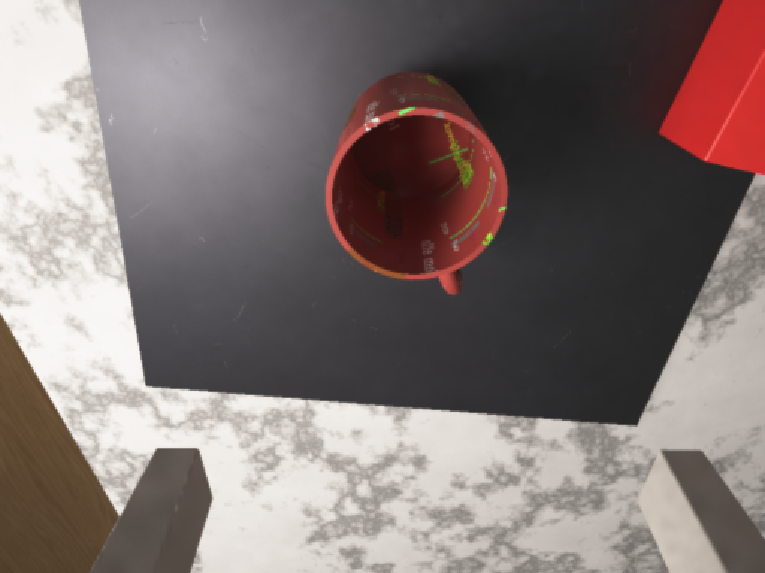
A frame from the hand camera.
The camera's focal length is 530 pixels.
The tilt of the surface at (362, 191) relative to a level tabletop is 88°.
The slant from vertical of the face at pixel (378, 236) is 1°.
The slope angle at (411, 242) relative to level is 89°.
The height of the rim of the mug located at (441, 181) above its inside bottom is 9.8 cm.
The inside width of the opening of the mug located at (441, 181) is 7.5 cm.
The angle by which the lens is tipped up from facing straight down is 31°.
